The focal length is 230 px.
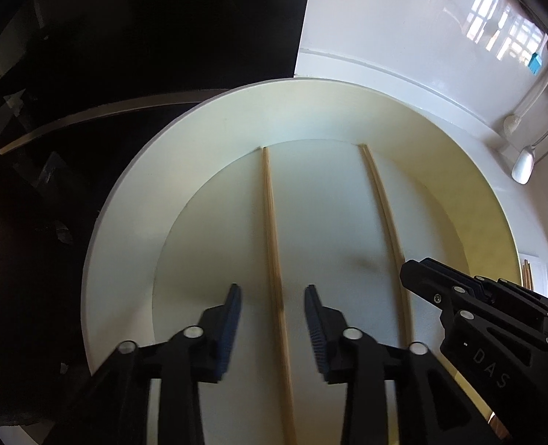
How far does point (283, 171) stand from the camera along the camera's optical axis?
0.146m

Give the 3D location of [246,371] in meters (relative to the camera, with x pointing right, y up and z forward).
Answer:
(-0.015, -0.077, 0.098)

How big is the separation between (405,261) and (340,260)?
0.051 meters

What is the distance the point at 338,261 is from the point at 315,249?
16 mm

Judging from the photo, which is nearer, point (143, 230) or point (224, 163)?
point (143, 230)

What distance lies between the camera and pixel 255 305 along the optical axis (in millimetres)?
113

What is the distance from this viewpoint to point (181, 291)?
0.111m

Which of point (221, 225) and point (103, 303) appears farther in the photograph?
point (221, 225)

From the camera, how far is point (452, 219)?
15.3 cm

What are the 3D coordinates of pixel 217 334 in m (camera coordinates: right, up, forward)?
(-0.021, -0.042, 0.075)

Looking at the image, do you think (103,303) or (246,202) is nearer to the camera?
(103,303)

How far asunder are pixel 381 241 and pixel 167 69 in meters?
0.242

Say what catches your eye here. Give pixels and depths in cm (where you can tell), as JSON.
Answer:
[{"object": "white tray", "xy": [126, 194], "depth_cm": 8.2}, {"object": "white tabletop", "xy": [402, 42]}]

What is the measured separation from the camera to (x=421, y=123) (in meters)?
0.125

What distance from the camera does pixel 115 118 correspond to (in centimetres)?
18.8

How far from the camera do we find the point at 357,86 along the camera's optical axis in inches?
4.70

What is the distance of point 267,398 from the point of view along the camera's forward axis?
0.092 m

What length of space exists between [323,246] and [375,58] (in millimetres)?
271
